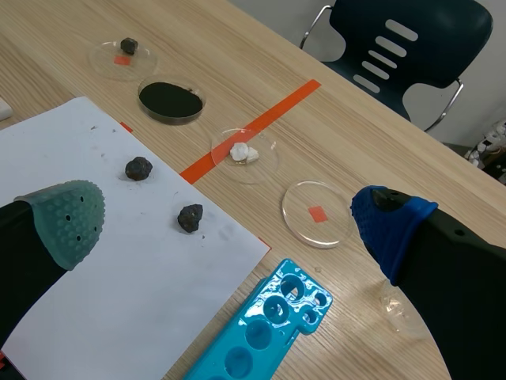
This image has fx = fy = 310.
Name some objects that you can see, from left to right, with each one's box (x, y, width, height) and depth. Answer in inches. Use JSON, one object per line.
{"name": "white paper sheet", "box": [0, 98, 268, 282], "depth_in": 11.8}
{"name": "clear petri dish", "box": [89, 40, 68, 42], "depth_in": 17.1}
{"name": "orange tape strip", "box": [114, 55, 16, 11], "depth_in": 17.3}
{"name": "dark rock", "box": [120, 38, 18, 17], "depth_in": 17.4}
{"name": "dark rock", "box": [125, 157, 28, 23], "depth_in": 13.0}
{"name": "petri dish with black powder", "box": [138, 74, 68, 51], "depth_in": 16.5}
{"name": "dark rock", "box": [177, 204, 26, 29], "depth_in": 12.3}
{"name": "orange tape strip", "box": [180, 80, 141, 104], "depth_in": 14.3}
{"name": "clear petri dish", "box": [211, 129, 68, 55], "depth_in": 15.5}
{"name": "white rock", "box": [230, 142, 19, 20], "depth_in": 15.2}
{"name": "white rock", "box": [246, 147, 13, 16], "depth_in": 15.4}
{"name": "clear petri dish", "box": [281, 180, 72, 69], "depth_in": 15.0}
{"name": "dark blue chair", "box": [300, 0, 193, 131], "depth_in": 40.1}
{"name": "orange tape strip", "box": [308, 206, 20, 17], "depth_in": 15.0}
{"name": "clear petri dish", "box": [380, 280, 51, 60], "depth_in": 12.6}

